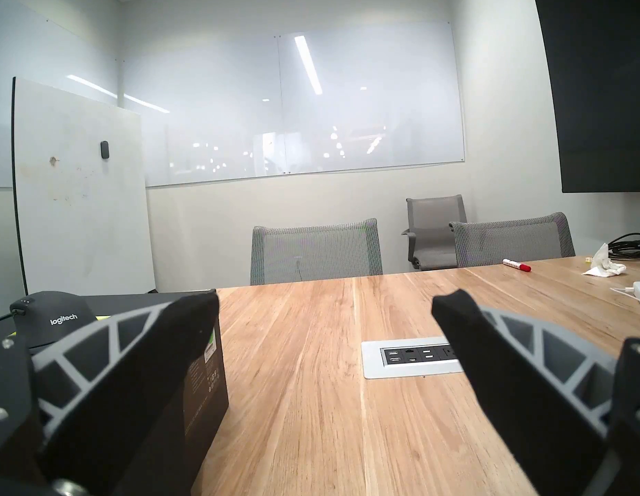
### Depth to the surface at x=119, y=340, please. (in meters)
Around 0.076 m.

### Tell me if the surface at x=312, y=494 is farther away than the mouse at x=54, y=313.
Yep.

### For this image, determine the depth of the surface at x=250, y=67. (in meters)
Around 2.645 m.

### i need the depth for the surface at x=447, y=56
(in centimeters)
Around 248.9 cm.

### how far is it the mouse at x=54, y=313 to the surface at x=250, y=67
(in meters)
Around 2.909 m.

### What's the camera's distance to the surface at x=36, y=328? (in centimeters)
Around 22.5 cm.

